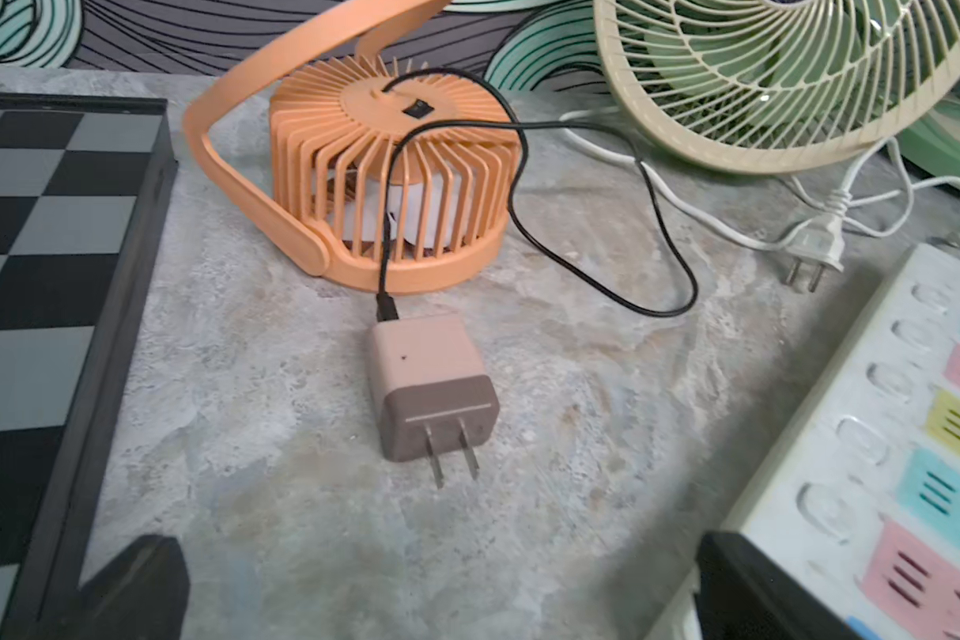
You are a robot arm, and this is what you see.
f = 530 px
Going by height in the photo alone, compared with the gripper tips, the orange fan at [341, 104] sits higher.
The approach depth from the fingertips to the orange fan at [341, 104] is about 196mm.
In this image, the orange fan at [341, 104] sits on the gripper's left.
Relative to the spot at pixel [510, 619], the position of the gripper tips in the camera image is higher.
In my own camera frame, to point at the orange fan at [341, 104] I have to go up.
